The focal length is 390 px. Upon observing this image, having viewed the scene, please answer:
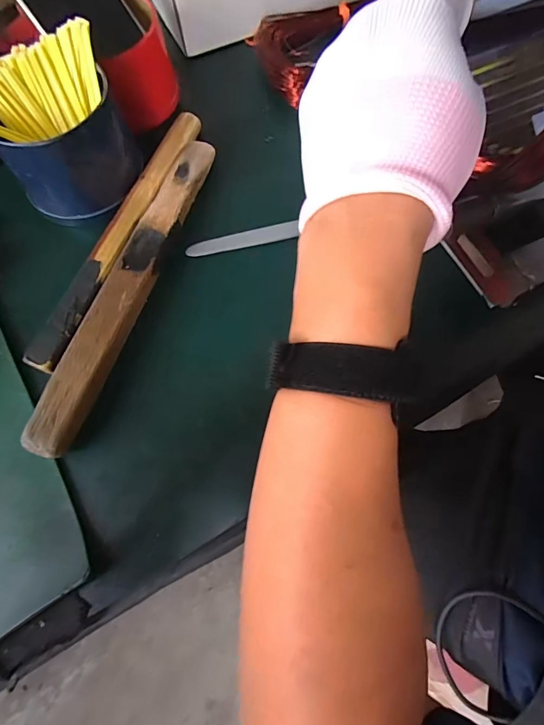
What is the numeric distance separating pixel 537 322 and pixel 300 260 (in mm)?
226

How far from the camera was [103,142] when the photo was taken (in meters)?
0.306

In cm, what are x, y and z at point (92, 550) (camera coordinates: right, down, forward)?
(-10.8, 11.3, 23.2)

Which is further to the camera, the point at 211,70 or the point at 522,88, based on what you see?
the point at 211,70

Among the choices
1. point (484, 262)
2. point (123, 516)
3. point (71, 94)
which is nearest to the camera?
point (123, 516)

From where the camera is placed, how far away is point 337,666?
136mm

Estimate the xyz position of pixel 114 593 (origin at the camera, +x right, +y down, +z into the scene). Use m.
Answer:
(-0.094, 0.136, 0.228)

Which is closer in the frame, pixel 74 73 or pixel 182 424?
pixel 182 424

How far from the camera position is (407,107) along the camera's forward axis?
15.8 cm

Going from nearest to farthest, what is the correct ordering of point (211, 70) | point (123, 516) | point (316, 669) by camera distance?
point (316, 669) → point (123, 516) → point (211, 70)

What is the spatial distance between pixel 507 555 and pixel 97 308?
15.54 inches

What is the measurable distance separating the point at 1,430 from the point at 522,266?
0.376m

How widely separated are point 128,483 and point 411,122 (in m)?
0.247

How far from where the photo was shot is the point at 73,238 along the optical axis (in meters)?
0.325

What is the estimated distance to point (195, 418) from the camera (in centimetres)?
26.0

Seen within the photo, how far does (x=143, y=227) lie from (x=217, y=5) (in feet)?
0.848

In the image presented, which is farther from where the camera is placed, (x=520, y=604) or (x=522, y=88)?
(x=520, y=604)

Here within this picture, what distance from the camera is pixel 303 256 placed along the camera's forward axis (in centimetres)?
17.8

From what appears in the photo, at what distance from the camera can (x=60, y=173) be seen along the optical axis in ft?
0.982

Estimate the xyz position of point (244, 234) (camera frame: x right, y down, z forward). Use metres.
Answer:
(-0.022, -0.104, 0.313)

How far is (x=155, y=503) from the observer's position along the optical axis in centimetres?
24.2

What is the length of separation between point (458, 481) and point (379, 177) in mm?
316

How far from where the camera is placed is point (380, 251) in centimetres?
15.4
